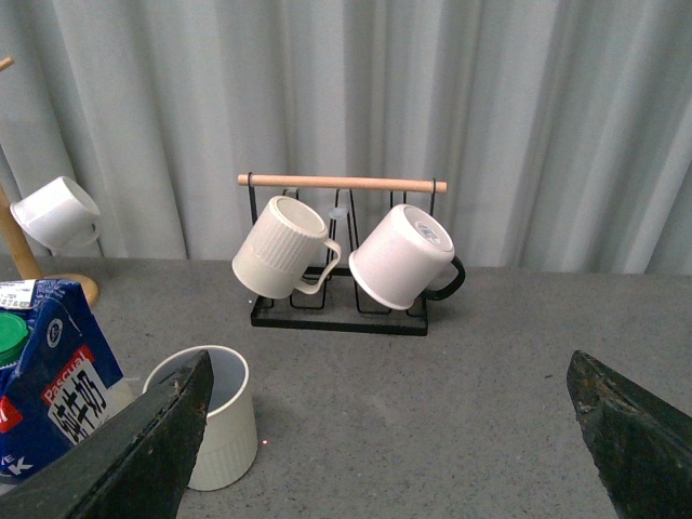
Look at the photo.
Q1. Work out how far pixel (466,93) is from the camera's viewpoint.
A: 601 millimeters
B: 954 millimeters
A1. A

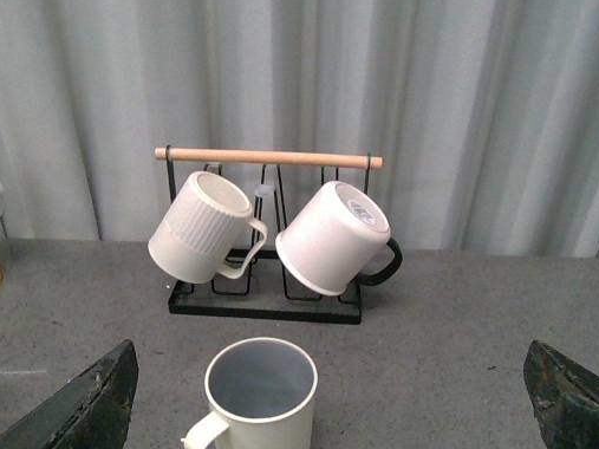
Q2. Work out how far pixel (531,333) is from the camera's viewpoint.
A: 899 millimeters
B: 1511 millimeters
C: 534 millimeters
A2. C

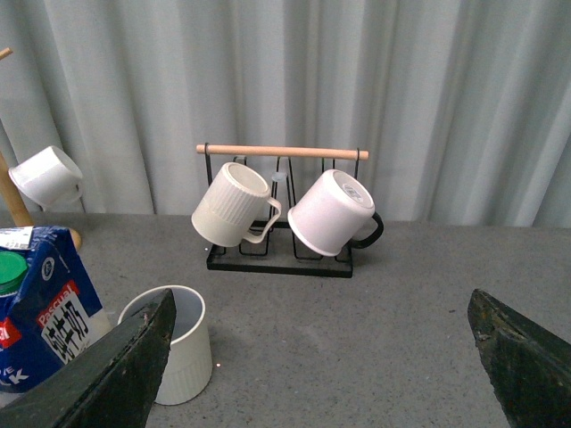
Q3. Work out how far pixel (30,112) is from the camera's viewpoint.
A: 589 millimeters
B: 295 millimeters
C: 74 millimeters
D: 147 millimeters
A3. A

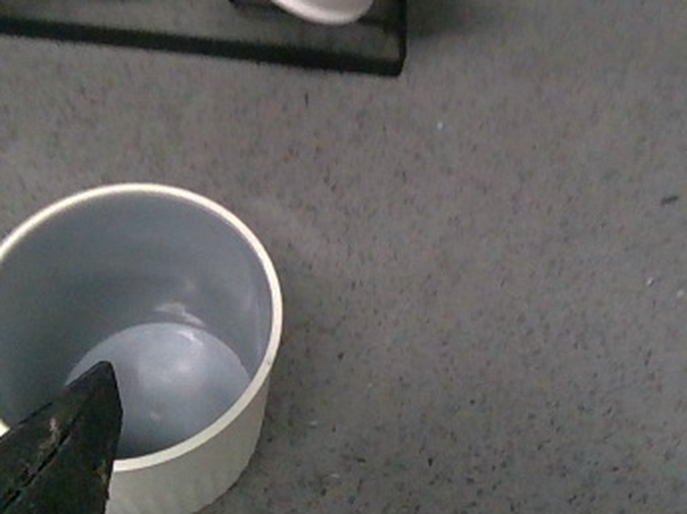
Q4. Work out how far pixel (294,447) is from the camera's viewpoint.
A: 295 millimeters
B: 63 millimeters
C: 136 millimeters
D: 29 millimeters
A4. A

